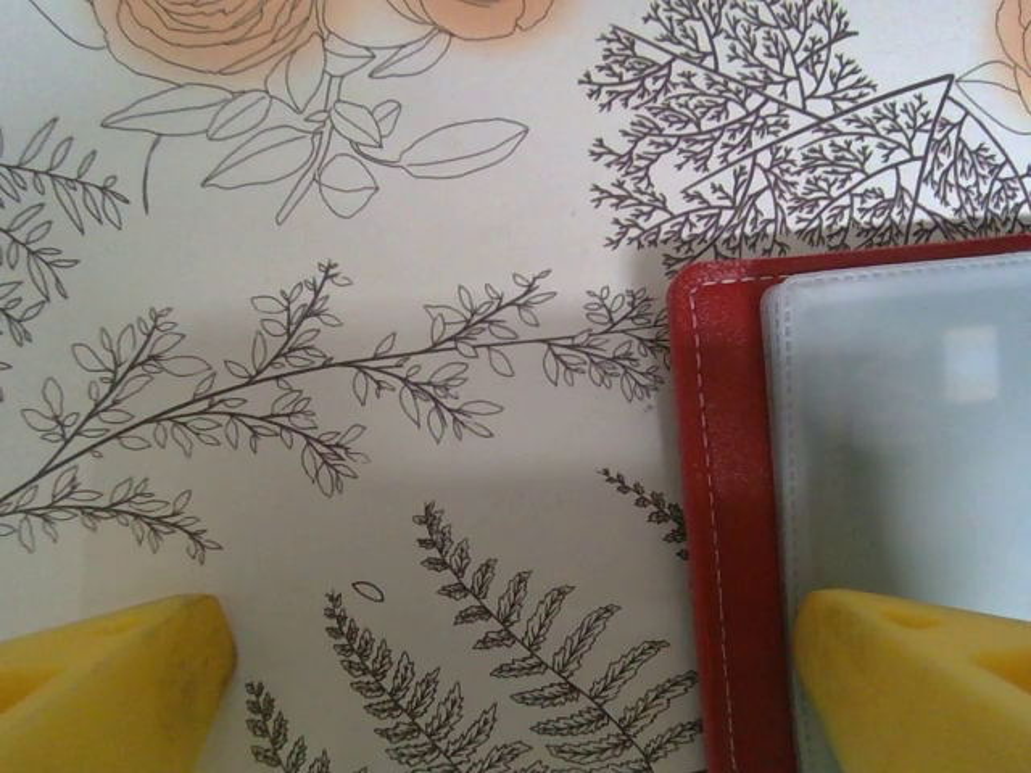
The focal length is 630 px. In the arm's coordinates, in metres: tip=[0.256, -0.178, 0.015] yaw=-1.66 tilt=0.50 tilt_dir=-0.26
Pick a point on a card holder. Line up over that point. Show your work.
Card holder: pixel (899, 363)
Spot straight below the gripper: (530, 608)
Gap right in the picture ~ 0.053 m
Gap up in the picture ~ 0.037 m
Picture right, in the arm's axes = (cos(yaw), sin(yaw)) = (cos(-1.66), sin(-1.66)) = (-0.089, -0.996)
Picture up, in the arm's axes = (-sin(yaw), cos(yaw)) = (0.996, -0.089)
Move = gap right * picture right + gap up * picture up = 0.053 * (-0.089, -0.996) + 0.037 * (0.996, -0.089) = (0.032, -0.056) m
New position = tip + move = (0.256, -0.178) + (0.032, -0.056) = (0.288, -0.234) m
Length of the move = sqrt(0.032**2 + (-0.056)**2) = 0.064 m
Lined up already (within 0.02 m)? 0.064 >= 0.02, so no
